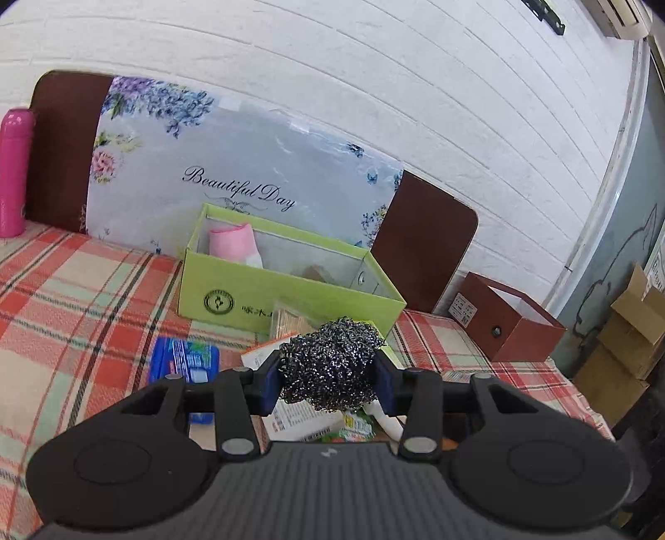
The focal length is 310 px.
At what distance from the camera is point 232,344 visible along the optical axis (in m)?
0.331

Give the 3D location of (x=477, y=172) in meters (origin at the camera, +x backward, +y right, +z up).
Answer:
(-0.536, 0.295, 0.217)

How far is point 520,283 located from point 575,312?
18.07 inches

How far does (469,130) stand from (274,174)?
1.214ft

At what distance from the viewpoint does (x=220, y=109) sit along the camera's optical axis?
360 millimetres

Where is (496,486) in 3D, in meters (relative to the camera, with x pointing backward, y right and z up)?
(-0.043, 0.032, -0.039)

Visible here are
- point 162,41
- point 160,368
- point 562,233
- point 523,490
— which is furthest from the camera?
point 562,233

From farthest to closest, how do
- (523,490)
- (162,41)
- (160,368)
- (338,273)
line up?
(338,273) > (162,41) > (160,368) > (523,490)

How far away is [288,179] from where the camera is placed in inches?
17.18

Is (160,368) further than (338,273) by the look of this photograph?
No

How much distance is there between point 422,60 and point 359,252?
35.8 centimetres

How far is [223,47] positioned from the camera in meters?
0.331

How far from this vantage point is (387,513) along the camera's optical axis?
4.2 cm

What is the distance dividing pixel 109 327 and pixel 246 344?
158 millimetres

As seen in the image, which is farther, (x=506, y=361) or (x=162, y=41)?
(x=506, y=361)

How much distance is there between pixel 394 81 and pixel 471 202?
0.289m

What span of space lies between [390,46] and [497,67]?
239 millimetres

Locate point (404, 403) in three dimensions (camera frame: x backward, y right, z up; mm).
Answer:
(-96, 25, -41)

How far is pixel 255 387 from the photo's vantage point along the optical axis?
0.098m

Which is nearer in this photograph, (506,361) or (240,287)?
(240,287)

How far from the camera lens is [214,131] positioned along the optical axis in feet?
1.223

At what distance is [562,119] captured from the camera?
513 mm

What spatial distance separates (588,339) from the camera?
1060 mm
